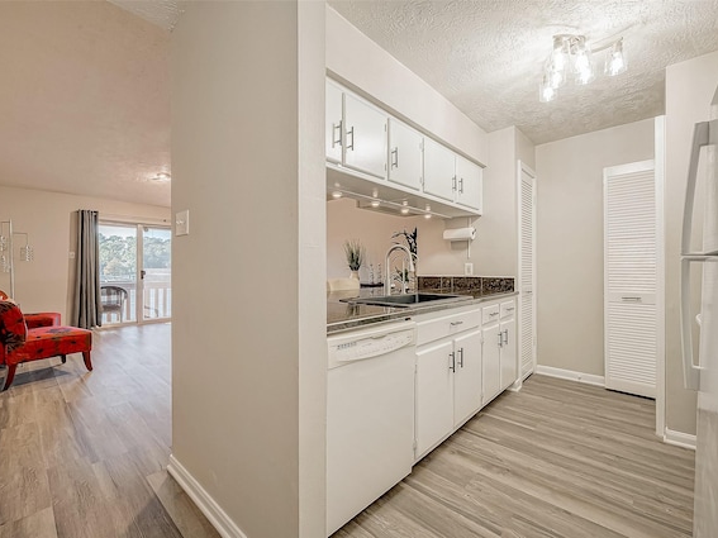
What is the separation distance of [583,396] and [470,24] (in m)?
2.97

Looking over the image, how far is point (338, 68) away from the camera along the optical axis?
1.65 m

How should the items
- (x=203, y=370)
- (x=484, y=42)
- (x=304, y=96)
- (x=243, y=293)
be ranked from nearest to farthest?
(x=304, y=96)
(x=243, y=293)
(x=203, y=370)
(x=484, y=42)

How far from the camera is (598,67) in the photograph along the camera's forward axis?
2.19 m

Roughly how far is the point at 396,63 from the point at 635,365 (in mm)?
3151

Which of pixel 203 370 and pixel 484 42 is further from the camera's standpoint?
pixel 484 42

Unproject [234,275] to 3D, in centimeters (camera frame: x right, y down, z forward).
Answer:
(-49, 3, 126)

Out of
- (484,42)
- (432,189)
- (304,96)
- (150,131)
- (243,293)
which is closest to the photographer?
(304,96)

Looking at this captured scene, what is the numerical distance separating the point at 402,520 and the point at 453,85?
2639 millimetres

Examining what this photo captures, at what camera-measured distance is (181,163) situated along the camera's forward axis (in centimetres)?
162

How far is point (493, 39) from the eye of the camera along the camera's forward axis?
1872 mm

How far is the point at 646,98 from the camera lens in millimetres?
2567

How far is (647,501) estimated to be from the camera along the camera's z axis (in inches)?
62.4

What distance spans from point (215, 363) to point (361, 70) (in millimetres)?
1684

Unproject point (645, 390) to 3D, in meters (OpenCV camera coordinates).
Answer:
(2.42, 1.03, 2.81)

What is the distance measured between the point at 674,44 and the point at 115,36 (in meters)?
3.30

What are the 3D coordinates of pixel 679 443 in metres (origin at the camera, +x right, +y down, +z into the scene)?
(2.02, 1.11, 2.10)

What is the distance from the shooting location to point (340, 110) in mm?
1695

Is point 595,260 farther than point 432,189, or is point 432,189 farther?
point 595,260

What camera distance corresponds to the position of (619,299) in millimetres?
2957

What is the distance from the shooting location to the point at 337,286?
2.95 meters

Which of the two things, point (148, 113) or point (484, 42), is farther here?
point (148, 113)

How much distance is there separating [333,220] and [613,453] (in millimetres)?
3418
